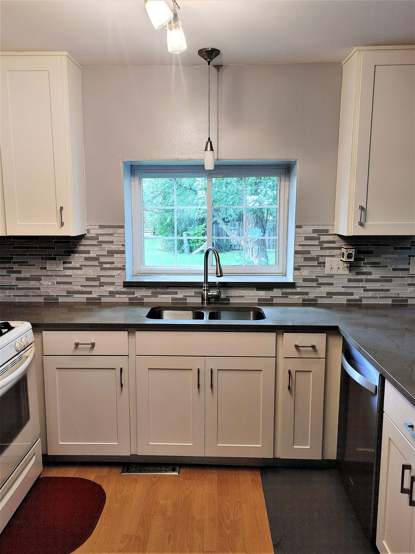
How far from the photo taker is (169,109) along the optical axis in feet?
8.12

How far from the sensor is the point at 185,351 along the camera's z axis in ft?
7.06

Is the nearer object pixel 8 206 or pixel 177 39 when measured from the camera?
pixel 177 39

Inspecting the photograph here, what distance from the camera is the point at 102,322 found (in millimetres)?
2146

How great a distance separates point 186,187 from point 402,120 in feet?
4.66

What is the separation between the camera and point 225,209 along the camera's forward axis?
9.35 feet

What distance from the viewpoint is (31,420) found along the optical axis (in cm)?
203

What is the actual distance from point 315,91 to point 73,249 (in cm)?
185

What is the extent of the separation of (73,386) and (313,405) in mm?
1332

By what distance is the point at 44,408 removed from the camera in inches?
86.9

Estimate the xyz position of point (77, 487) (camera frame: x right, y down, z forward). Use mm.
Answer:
(-685, 1111, 2070)

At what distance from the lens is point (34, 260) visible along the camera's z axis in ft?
8.68

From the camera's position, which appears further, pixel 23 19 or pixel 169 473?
pixel 169 473

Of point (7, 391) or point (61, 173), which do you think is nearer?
point (7, 391)

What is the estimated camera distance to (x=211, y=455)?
222 centimetres

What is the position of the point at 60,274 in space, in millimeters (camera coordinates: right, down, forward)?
(-994, -19, 2654)

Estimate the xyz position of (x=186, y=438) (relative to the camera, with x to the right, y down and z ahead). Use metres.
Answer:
(-0.12, 0.91, 2.21)

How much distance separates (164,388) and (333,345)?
96cm

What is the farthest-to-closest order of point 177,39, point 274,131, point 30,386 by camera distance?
point 274,131 > point 30,386 > point 177,39

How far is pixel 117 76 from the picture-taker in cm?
246

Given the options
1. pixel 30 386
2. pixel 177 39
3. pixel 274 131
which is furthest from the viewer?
pixel 274 131

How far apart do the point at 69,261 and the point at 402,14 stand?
7.51 feet

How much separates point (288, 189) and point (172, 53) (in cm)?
117
